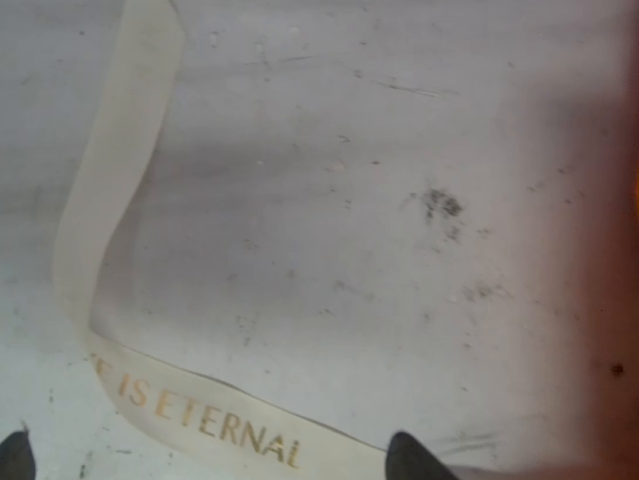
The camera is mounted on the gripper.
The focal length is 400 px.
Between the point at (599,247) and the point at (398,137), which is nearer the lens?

The point at (398,137)

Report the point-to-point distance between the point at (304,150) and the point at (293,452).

Approx. 0.111 m

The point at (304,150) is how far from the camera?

Approx. 0.165 m

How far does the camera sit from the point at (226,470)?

Approx. 0.151 m

